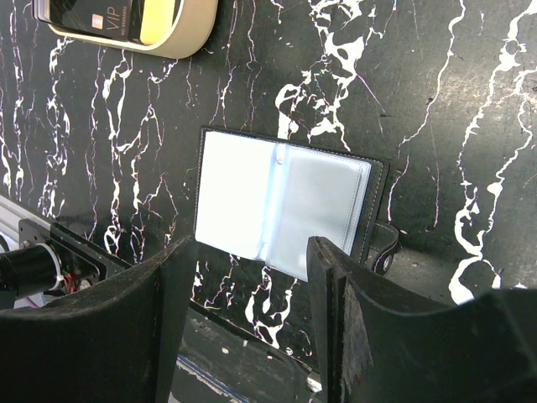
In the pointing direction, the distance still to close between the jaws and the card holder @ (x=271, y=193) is nine centimetres.
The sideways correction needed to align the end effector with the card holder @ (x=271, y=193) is one centimetre right.
